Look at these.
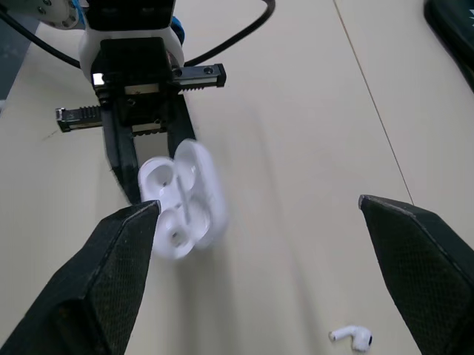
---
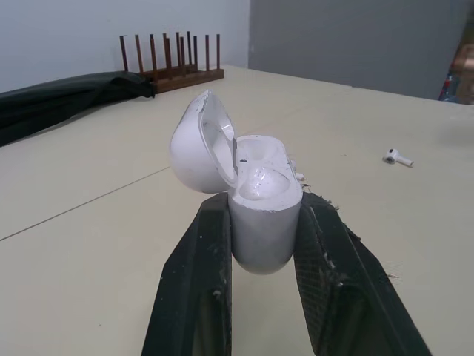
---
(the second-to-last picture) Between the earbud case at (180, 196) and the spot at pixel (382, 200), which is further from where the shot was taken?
From the camera's viewpoint, the farther of the spot at pixel (382, 200) and the earbud case at (180, 196) is the earbud case at (180, 196).
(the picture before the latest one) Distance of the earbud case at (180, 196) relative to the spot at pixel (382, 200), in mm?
The segment joining the spot at pixel (382, 200) and the earbud case at (180, 196) has a length of 85 millimetres.
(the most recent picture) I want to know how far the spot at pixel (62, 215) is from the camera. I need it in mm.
In camera coordinates, the spot at pixel (62, 215) has a depth of 237 millimetres.
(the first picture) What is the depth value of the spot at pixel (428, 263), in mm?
The z-distance from the camera to the spot at pixel (428, 263) is 66 millimetres.
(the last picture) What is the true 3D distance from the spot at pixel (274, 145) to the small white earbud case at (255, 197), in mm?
The straight-line distance between the spot at pixel (274, 145) and the small white earbud case at (255, 197) is 31 millimetres.
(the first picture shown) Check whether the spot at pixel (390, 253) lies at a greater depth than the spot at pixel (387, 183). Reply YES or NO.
NO
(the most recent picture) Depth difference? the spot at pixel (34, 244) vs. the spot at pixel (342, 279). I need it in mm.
The depth of the spot at pixel (34, 244) minus the depth of the spot at pixel (342, 279) comes out to 146 millimetres.
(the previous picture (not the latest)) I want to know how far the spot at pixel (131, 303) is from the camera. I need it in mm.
The distance between the camera and the spot at pixel (131, 303) comes out to 74 millimetres.
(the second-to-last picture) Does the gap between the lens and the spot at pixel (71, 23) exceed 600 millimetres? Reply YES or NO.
NO
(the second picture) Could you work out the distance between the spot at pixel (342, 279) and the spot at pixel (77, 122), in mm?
The vector from the spot at pixel (342, 279) to the spot at pixel (77, 122) has a length of 483 millimetres.
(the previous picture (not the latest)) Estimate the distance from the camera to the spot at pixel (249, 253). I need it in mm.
The scene depth at the spot at pixel (249, 253) is 238 millimetres.
